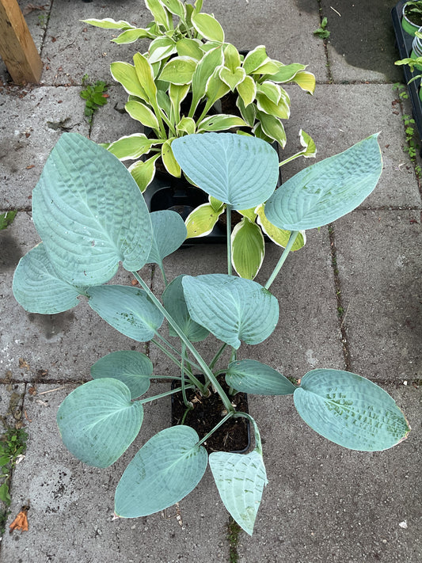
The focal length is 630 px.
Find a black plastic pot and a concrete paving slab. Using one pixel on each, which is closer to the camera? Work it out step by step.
Black plastic pot: pixel (223, 428), depth ≈ 111.1 cm
Concrete paving slab: pixel (382, 291), depth ≈ 132.0 cm
Compare the depths: 111.1 < 132.0
Closer to the camera: black plastic pot
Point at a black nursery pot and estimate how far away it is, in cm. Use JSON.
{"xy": [212, 416], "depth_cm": 110.2}
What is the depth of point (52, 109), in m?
1.503
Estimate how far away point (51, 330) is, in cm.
128.1
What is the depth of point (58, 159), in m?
0.734
